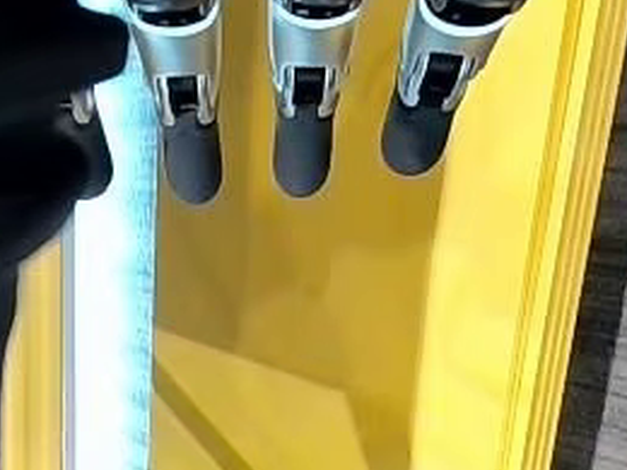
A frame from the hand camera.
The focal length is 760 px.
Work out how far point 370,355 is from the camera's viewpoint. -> 56.1cm
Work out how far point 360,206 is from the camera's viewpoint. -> 56.5cm
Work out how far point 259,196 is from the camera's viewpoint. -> 63.7cm
